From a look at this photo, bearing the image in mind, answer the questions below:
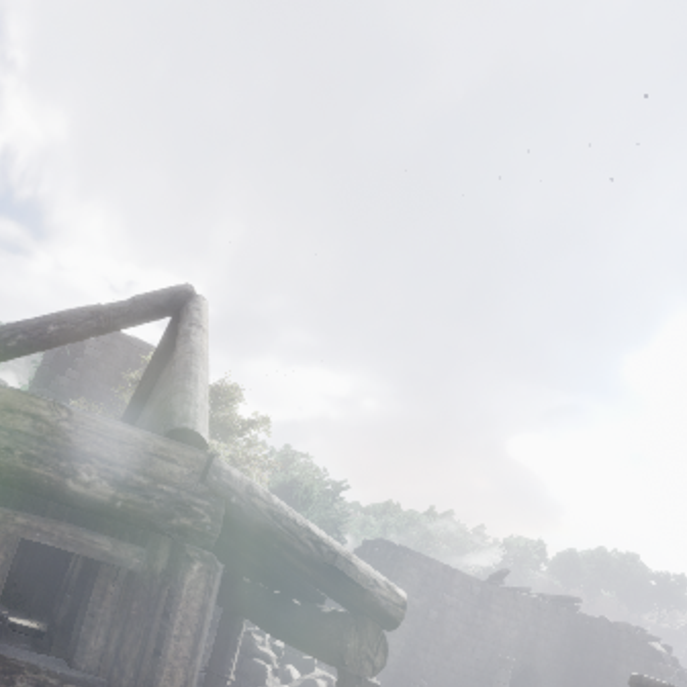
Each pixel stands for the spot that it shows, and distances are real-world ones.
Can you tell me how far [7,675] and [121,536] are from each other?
56.5 inches

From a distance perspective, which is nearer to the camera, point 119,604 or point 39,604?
point 119,604

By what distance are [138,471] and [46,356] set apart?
2787cm

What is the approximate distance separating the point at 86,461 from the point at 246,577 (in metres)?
5.39

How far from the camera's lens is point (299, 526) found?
6.10m

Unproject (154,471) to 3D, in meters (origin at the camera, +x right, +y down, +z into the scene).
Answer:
(-1.71, 1.17, 5.59)

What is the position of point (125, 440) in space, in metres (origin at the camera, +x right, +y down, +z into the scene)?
(-1.96, 0.89, 5.57)

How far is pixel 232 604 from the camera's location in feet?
31.5

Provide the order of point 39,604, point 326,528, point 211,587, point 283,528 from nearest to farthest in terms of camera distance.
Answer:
point 211,587
point 283,528
point 39,604
point 326,528

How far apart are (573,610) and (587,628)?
45.6 inches

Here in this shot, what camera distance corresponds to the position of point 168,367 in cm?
1033

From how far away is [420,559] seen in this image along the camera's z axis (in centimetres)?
2698

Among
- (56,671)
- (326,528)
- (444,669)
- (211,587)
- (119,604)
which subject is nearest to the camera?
(56,671)

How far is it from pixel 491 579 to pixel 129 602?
26.6m

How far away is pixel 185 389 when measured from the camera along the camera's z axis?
21.8 ft

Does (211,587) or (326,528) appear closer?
(211,587)

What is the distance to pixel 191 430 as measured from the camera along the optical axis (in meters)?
5.83

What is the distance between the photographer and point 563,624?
98.5 feet

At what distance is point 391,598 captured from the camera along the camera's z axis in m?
6.34

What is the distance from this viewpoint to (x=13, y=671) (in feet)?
14.8

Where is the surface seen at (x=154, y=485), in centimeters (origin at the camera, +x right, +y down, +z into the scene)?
(-169, 128, 551)

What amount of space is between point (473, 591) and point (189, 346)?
23730mm
